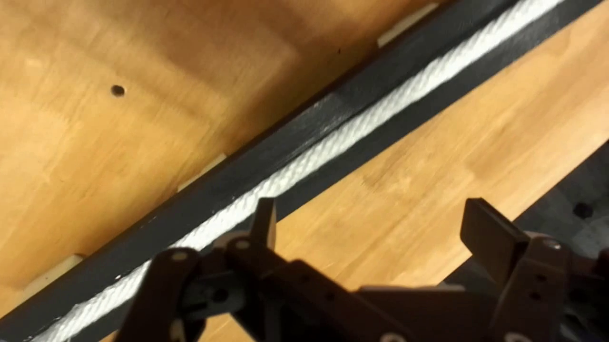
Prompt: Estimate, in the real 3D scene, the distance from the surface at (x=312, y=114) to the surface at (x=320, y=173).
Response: 4.9 centimetres

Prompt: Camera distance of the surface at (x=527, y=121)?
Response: 37.0 centimetres

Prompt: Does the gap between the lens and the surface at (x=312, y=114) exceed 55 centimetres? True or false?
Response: false

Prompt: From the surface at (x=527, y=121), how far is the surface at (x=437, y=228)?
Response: 15.3 centimetres

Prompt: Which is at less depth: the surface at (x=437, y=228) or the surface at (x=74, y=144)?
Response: the surface at (x=74, y=144)

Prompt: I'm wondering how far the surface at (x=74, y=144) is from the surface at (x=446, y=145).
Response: 33.8 centimetres

